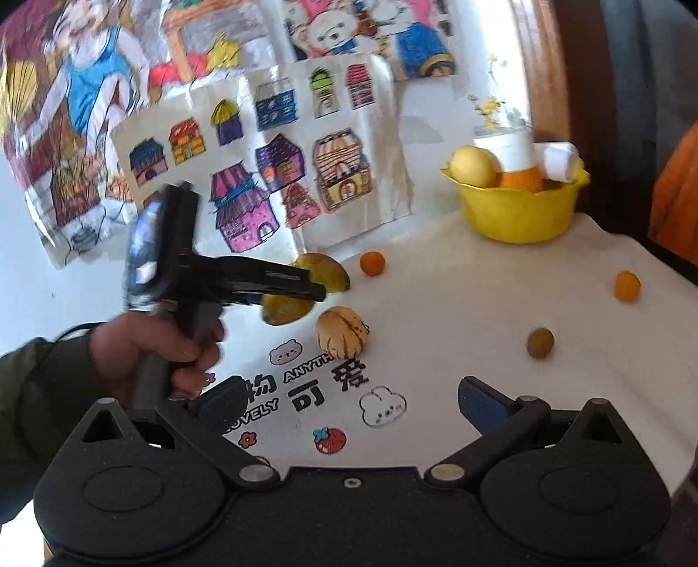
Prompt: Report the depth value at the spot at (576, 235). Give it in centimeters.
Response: 38.2 centimetres

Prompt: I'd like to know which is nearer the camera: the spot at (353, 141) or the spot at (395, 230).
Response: the spot at (353, 141)

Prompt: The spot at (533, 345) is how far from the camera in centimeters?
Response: 25.9 centimetres

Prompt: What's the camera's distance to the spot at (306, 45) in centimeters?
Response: 30.7 centimetres

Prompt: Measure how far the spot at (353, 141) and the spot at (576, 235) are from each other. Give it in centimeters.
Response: 34.0 centimetres

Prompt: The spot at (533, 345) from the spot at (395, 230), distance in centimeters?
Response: 28.8 centimetres

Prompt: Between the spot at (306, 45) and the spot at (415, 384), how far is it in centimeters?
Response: 40.4 centimetres

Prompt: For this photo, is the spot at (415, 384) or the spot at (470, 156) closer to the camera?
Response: the spot at (415, 384)

